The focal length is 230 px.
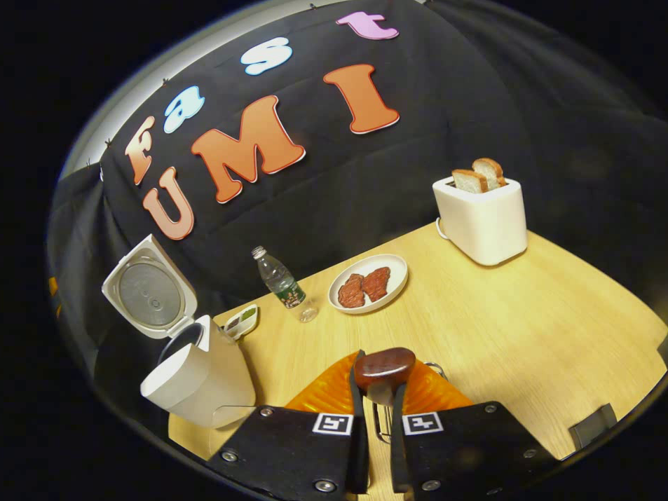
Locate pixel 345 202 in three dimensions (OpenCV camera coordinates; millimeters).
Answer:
(32, -171, 694)

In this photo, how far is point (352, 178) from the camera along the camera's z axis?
0.66 metres

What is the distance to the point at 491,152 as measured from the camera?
0.55 metres

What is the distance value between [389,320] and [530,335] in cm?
24.3

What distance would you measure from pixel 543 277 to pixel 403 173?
1.734 feet

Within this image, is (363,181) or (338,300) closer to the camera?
(338,300)

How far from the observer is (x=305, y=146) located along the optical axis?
0.62 meters

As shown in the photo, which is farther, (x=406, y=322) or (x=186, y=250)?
(x=186, y=250)

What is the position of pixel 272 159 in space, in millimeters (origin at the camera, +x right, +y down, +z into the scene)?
(-207, -322, 639)

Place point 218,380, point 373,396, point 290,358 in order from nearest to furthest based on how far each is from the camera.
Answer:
point 373,396 < point 218,380 < point 290,358

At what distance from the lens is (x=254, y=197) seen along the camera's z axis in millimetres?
700

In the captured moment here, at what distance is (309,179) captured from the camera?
0.67 m

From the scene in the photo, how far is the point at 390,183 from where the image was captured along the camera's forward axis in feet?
2.15

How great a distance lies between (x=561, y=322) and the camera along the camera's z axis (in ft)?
0.53

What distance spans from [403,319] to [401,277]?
12.3 centimetres

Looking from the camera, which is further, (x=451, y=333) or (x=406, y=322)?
(x=406, y=322)

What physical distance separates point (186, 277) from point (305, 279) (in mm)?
619

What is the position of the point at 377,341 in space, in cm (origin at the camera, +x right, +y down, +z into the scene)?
(6.8, 17.4, 34.2)

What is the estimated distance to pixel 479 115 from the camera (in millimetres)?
493

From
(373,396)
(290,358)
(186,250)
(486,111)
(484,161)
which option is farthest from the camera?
(186,250)

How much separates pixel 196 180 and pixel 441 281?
2.805 feet

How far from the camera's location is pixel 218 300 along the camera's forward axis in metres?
0.93

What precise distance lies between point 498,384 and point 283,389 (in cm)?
35.2
